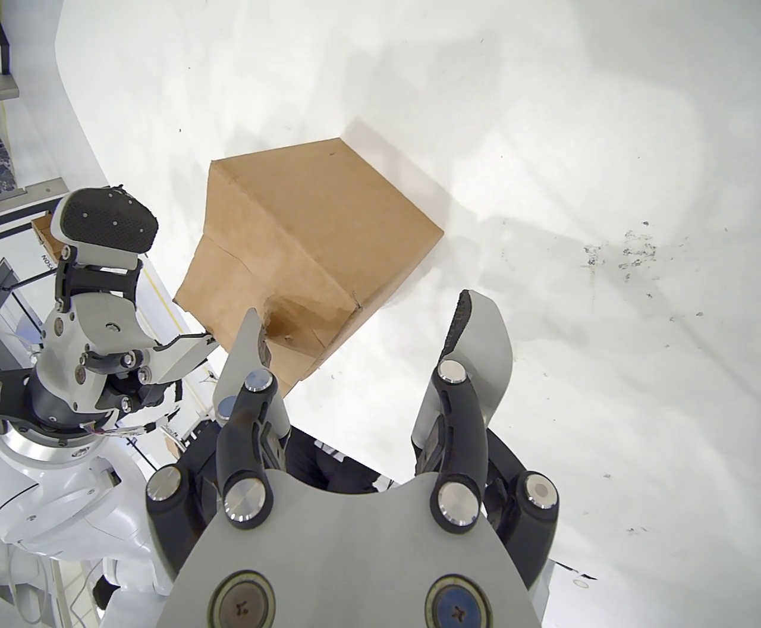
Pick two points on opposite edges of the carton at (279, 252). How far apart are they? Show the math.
Actual size ≈ 12.3 cm
Edges: (209, 331), (364, 160)
Size in pixels = √((364 − 209)² + (331 − 160)²) = 231 px
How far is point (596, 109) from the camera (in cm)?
9.0
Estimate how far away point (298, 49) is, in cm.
14.4
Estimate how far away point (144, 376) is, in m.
0.16
